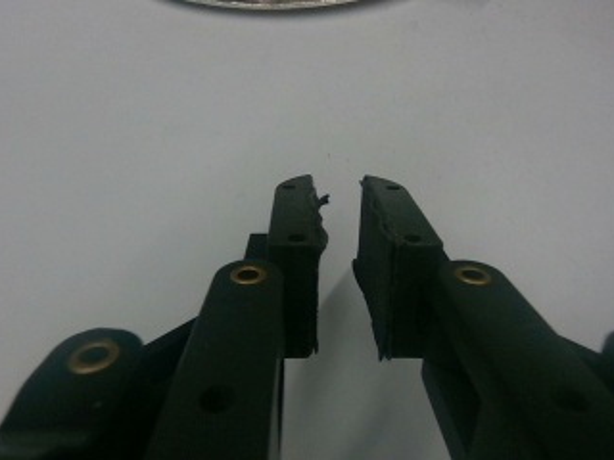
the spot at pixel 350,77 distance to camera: 16.7 cm.
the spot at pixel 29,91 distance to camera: 17.3 cm.
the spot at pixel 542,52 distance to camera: 16.8 cm.
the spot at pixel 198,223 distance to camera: 13.8 cm.
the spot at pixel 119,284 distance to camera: 12.9 cm.
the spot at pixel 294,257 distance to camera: 7.7 cm.
